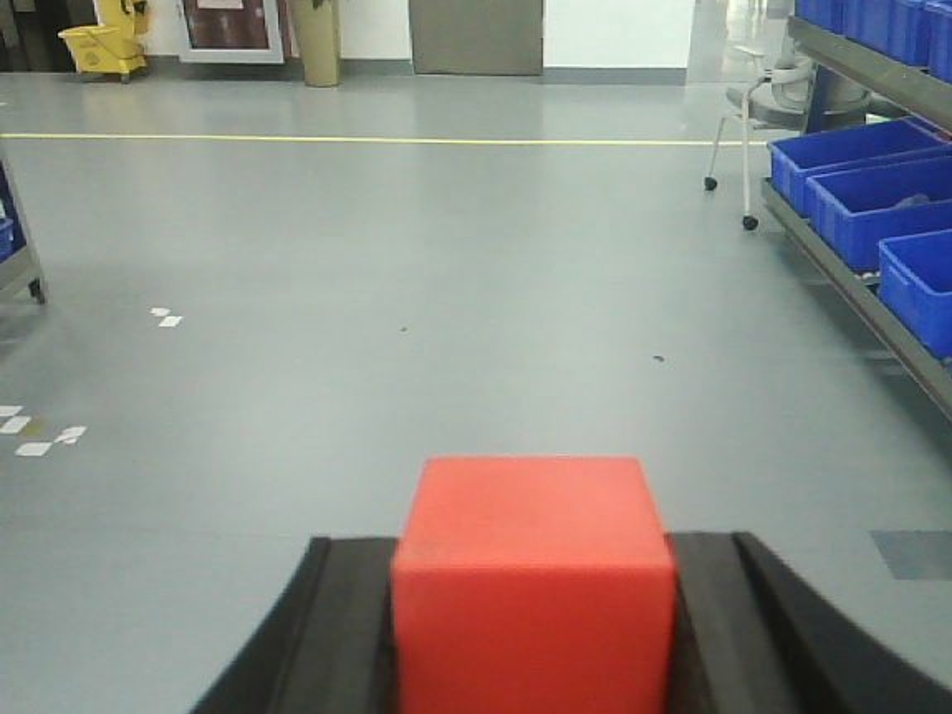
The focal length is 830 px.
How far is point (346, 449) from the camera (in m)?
1.810
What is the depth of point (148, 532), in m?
1.582
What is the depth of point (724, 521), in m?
1.601
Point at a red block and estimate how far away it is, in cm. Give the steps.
Position in the image: (535, 565)
Edge pixels: (394, 625), (671, 625)
Span in pixels = 671 − 394 = 277 px
Actual span ≈ 3.2 cm
Depth = focal length × actual span ÷ span in pixels = 830 × 3.2 ÷ 277 = 9.6 cm
